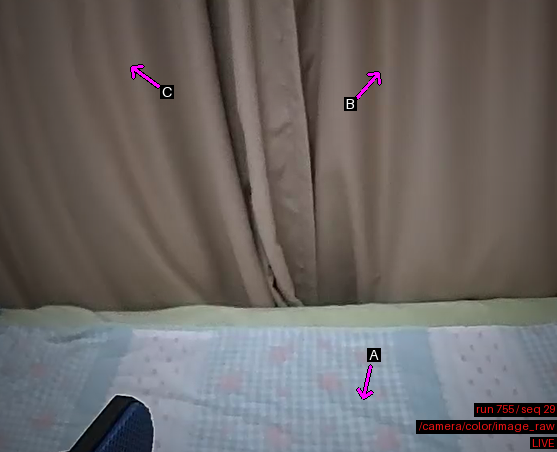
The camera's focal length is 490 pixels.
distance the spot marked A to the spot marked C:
77 cm
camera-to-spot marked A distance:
84 cm
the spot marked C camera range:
92 cm
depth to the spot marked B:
93 cm
